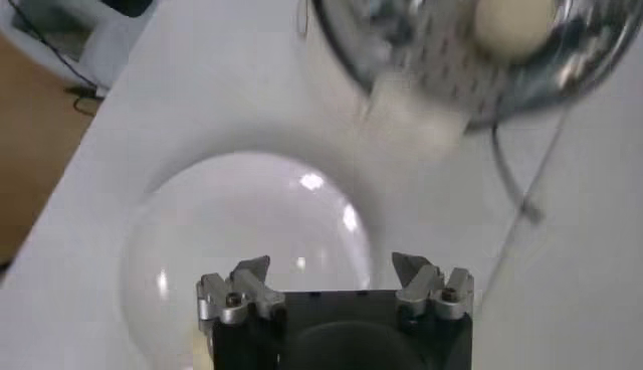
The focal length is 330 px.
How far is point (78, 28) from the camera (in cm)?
92.6
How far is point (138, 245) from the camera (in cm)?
39.0
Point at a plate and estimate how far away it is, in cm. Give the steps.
Position in the image: (248, 206)
Endpoints: (120, 298), (346, 197)
Size in the image = √((346 − 120)² + (298 − 197)²) = 248 px
Real size ≈ 29.7 cm
Depth = focal length × real size / size in the image = 330 × 29.7 / 248 = 39.5 cm
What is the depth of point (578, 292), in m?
0.55
